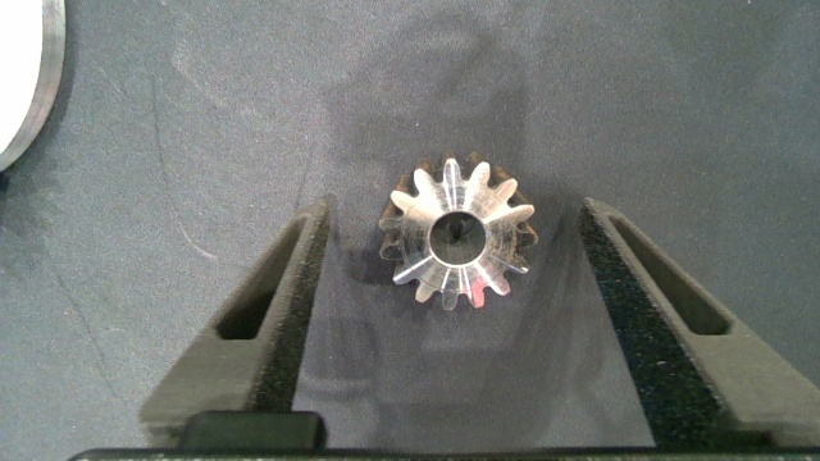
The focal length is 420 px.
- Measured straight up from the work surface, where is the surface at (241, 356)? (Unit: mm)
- Its height is 70 mm.
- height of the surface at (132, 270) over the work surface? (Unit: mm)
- It's 0 mm up.
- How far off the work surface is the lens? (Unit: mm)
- It's 130 mm up.
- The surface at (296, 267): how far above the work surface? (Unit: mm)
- Its height is 47 mm.
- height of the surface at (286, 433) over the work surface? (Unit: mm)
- Its height is 83 mm.
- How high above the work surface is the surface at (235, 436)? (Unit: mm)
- It's 83 mm up.
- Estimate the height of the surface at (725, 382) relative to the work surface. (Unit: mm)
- Its height is 72 mm.
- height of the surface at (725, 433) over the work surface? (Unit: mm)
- Its height is 77 mm.
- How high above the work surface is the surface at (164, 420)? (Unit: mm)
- It's 81 mm up.
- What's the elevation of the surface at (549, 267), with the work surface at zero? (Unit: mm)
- Its height is 0 mm.
